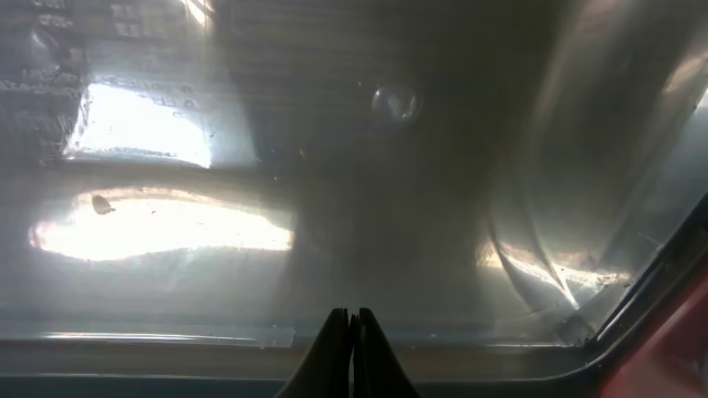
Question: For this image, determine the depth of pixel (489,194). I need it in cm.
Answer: 10.6 cm.

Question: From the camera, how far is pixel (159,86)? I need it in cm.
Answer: 8.2 cm.

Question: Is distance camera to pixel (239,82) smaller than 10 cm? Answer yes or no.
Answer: Yes.

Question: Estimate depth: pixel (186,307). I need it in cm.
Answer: 11.8 cm.

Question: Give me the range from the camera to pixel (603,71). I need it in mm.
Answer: 86 mm.

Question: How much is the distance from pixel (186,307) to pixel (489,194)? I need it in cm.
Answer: 10.3 cm.

